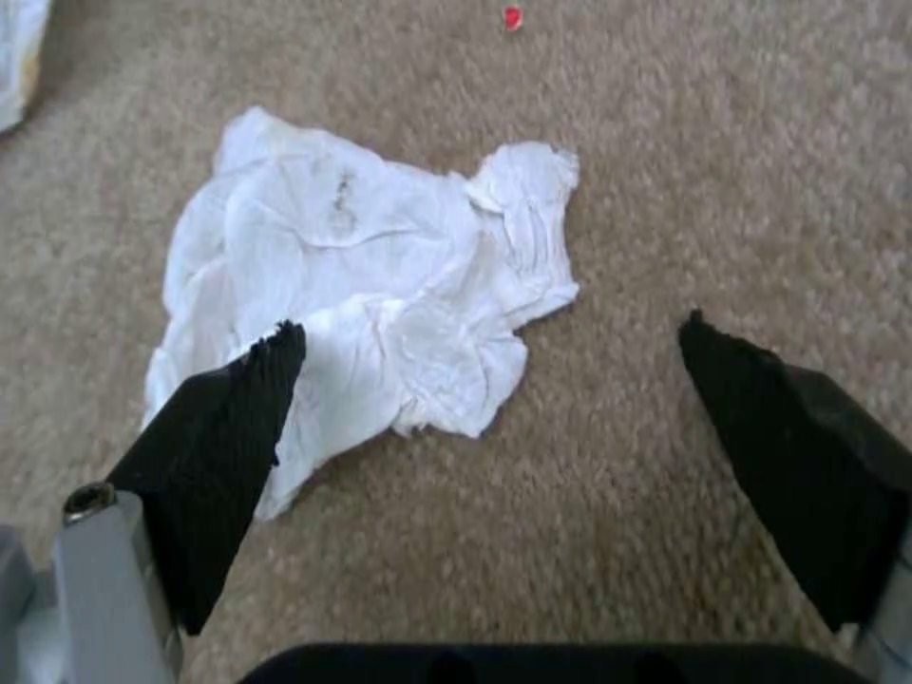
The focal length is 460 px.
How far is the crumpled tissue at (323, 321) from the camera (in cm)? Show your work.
Actual size ≈ 10.7 cm
Edges: (163, 301), (527, 347)
Size in pixels = √((527 - 163)² + (347 - 301)²) = 367 px
Distance from the camera = focal length × actual size / size in pixels = 460 × 10.7 / 367 = 13.4 cm
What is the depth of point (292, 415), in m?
0.122
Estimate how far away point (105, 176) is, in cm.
17.1
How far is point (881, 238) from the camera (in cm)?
11.0
